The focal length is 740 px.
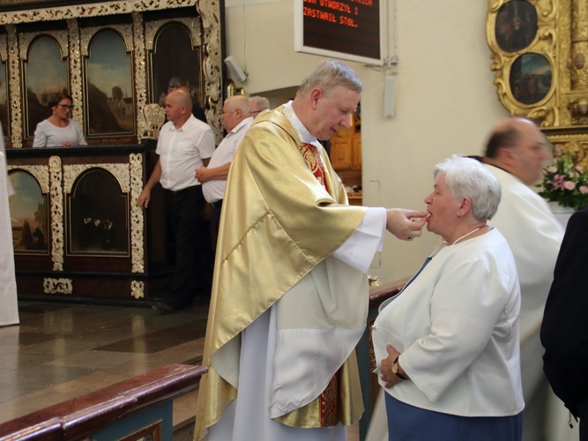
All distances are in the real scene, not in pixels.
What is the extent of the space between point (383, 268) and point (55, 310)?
3.09m

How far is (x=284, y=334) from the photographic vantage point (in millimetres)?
2704

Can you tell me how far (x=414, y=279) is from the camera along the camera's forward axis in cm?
241

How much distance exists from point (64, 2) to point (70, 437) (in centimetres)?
718

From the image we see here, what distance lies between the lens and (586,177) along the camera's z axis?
5988 millimetres

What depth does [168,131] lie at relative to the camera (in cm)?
640

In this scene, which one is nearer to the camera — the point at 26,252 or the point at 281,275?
the point at 281,275

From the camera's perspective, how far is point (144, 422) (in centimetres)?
183

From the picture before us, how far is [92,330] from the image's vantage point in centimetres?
558

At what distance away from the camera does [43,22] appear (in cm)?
832

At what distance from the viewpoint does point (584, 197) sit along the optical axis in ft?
19.5

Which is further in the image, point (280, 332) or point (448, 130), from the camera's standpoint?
point (448, 130)

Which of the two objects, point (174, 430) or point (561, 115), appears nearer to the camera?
point (174, 430)

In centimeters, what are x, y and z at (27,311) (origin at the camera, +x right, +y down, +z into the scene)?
(-231, 79, 647)

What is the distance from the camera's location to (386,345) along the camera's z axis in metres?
2.38

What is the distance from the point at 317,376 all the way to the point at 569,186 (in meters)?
3.95

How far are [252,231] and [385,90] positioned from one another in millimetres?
4741

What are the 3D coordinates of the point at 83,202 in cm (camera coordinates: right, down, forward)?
(-198, -17, 699)

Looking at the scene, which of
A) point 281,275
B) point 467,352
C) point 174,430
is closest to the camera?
point 467,352

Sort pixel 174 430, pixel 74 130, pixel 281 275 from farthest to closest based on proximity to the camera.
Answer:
pixel 74 130
pixel 174 430
pixel 281 275

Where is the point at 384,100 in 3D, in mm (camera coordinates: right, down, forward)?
(883, -1170, 7196)

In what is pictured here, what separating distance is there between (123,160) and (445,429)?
16.9 ft

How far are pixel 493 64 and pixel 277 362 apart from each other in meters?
4.71
